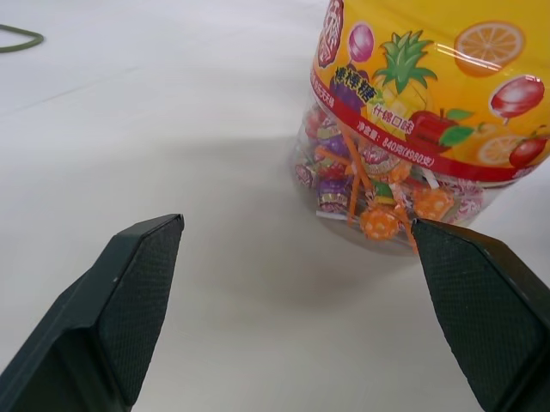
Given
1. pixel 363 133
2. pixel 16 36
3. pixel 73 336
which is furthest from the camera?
pixel 16 36

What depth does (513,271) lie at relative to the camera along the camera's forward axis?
0.066 metres

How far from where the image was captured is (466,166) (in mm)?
140

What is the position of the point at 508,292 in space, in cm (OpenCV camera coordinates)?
(4.4, 1.6, 6.3)

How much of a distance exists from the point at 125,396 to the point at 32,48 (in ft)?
1.112

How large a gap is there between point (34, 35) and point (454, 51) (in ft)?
1.142

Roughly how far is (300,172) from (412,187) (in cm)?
7.0

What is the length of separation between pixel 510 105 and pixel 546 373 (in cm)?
9.4

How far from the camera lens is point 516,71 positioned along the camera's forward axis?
112 mm

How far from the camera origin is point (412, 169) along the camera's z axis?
0.507 feet

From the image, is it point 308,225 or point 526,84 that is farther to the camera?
point 308,225

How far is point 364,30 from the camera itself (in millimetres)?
130

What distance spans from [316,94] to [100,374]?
5.90 inches

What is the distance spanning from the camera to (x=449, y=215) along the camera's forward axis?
16.7 centimetres

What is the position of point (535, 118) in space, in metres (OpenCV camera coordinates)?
(0.096, -0.033, 0.121)

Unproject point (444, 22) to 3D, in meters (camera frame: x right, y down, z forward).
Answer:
(0.058, -0.062, 0.112)

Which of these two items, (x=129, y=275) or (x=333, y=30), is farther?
(x=333, y=30)

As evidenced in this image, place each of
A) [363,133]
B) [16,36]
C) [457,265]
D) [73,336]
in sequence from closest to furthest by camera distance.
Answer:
[73,336] → [457,265] → [363,133] → [16,36]

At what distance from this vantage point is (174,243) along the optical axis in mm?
95

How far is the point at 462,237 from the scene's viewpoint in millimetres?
78

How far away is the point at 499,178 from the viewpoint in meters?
0.145

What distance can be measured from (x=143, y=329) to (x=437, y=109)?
0.123 metres
